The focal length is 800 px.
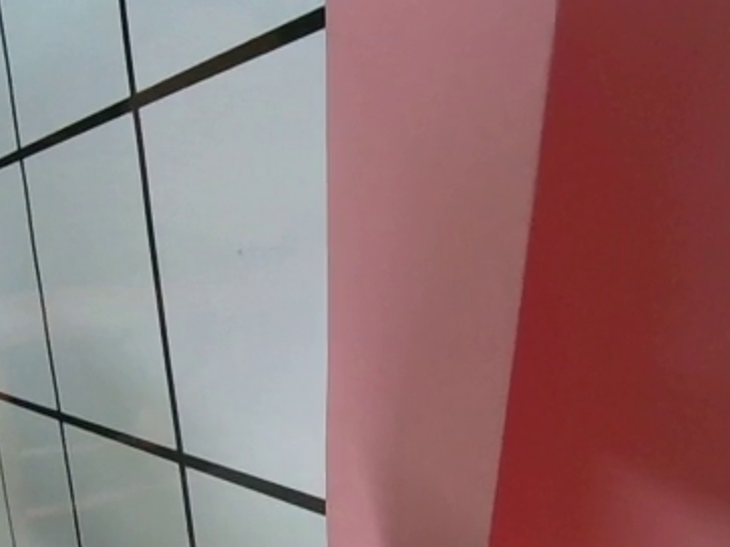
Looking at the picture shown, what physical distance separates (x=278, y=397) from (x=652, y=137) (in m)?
0.103

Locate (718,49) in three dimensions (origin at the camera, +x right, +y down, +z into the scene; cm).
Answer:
(4.2, -2.6, 10.0)

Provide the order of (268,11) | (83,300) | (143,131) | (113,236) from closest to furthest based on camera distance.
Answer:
(268,11) → (143,131) → (113,236) → (83,300)

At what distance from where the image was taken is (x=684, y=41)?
0.339ft

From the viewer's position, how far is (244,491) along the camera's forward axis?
198 mm

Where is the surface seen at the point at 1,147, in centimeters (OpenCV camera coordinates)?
(-14.4, -4.9, 31.0)

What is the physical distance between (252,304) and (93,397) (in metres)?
0.114

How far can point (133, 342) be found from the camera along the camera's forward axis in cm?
23.7

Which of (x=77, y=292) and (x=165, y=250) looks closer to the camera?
(x=165, y=250)

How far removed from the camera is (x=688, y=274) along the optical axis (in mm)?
105

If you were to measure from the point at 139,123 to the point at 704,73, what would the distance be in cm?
15.4

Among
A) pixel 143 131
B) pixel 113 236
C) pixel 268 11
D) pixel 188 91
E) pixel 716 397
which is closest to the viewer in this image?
pixel 716 397

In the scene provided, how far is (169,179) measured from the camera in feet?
0.679

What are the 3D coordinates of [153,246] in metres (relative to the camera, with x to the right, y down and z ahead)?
(-0.059, -0.007, 0.219)

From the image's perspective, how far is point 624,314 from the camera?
0.113 metres

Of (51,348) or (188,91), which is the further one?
(51,348)

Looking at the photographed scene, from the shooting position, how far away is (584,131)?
4.52 inches

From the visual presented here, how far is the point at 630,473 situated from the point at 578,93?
0.054m

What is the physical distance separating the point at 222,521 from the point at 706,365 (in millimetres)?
145

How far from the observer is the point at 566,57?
0.116 meters

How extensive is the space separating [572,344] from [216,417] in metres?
0.112

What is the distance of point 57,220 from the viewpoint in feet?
0.894

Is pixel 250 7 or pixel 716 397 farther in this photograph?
pixel 250 7
